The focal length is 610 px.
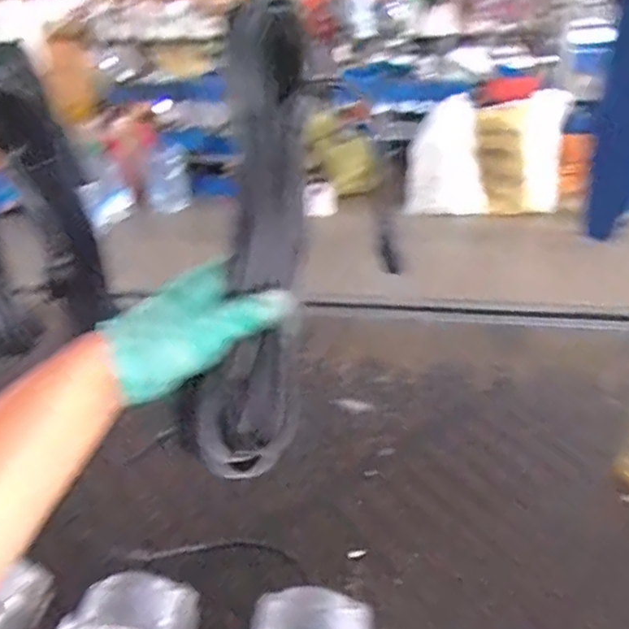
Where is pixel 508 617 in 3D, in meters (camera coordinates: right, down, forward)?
(0.237, 0.370, 0.757)

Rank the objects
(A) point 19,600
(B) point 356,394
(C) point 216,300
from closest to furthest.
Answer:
1. (C) point 216,300
2. (A) point 19,600
3. (B) point 356,394

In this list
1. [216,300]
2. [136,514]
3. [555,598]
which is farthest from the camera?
[136,514]

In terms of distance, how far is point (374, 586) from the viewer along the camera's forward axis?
2.638 feet

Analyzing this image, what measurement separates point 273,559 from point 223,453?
0.45 meters

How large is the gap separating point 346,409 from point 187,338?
66.9cm

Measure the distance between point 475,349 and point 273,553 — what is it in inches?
23.92

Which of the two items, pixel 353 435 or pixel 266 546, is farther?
pixel 353 435

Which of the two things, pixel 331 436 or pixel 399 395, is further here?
pixel 399 395

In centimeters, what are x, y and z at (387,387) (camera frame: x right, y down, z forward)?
(13.8, 13.8, 116.5)

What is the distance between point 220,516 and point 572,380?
71.4 cm

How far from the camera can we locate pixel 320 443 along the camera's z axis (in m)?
1.01

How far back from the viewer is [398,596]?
789 millimetres

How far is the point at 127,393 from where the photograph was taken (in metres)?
0.43

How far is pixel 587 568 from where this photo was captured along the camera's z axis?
849 mm

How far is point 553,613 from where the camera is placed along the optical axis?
2.527ft

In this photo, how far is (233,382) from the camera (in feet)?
1.47

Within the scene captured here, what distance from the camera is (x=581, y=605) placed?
2.592 ft

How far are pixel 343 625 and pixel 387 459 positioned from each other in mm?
383

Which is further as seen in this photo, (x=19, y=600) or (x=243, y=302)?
(x=19, y=600)

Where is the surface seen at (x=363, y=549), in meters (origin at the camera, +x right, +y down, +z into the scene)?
(0.067, 0.323, 0.849)

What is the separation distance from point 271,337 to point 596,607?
0.63 meters

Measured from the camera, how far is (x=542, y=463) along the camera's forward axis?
38.31 inches
